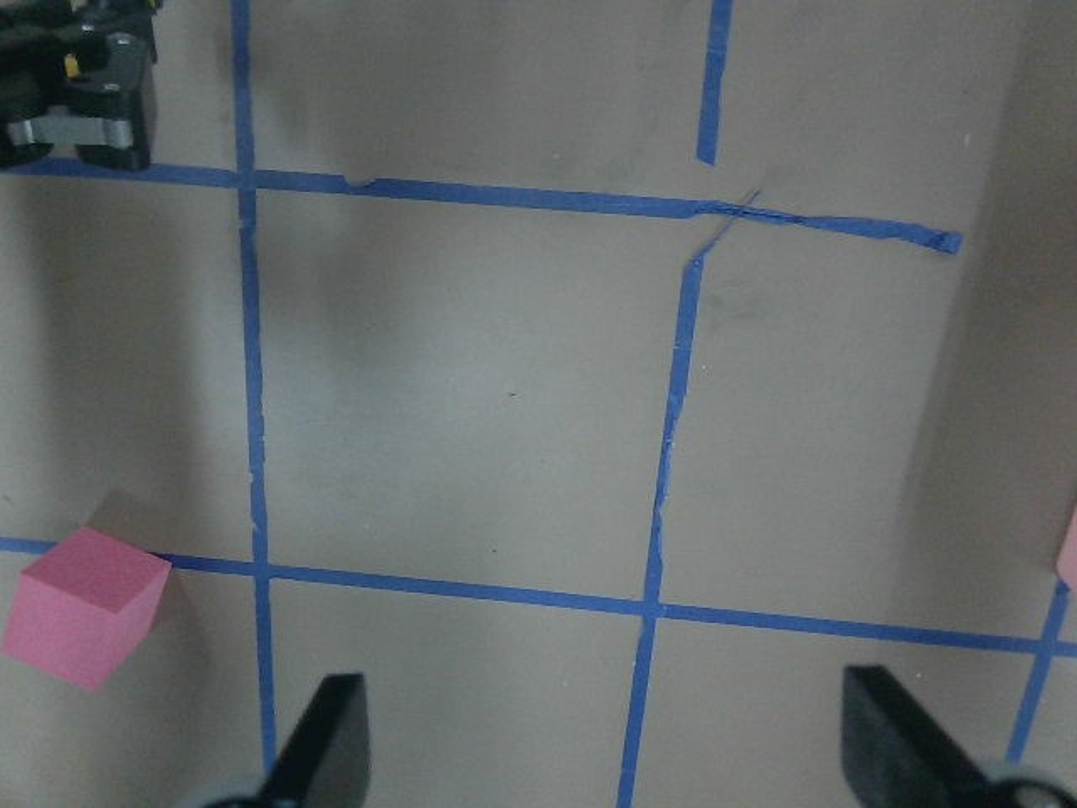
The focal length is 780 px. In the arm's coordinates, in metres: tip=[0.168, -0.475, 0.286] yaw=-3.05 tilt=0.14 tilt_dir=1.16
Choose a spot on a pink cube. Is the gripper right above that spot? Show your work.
Pink cube: at (88, 598)
Where the gripper would land: (600, 396)
Gap right in the image ≈ -0.285 m
Gap up in the image ≈ -0.102 m
Image right, in the arm's axes = (cos(yaw), sin(yaw)) = (cos(-3.05), sin(-3.05)) = (-0.996, -0.091)
Image up, in the arm's axes = (-sin(yaw), cos(yaw)) = (0.091, -0.996)
Move = gap right × image right + gap up × image up = -0.285 × (-0.996, -0.091) + (-0.102) × (0.091, -0.996) = (0.275, 0.128) m
New position = tip + move = (0.168, -0.475) + (0.275, 0.128) = (0.443, -0.347) m
Length of the move = √(0.275² + 0.128²) = 0.303 m
Lined up (within 0.02 m)? 0.303 ≥ 0.02, so no
